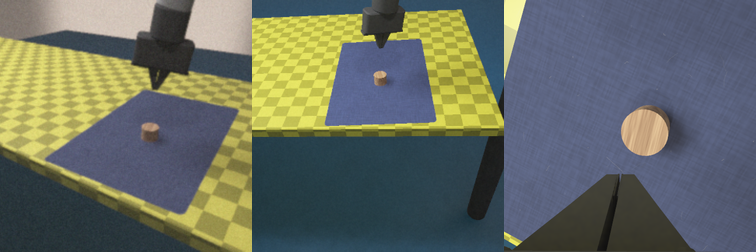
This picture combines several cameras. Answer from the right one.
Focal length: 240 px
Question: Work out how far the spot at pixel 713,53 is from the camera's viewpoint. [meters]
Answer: ~0.180 meters

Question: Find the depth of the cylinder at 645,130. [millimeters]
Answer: ~176 millimeters

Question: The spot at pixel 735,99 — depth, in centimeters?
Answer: ~18.3 centimeters

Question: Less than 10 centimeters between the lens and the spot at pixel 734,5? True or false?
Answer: false

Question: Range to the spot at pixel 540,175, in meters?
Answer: ~0.236 meters

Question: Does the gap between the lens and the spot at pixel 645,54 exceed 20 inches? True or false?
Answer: false

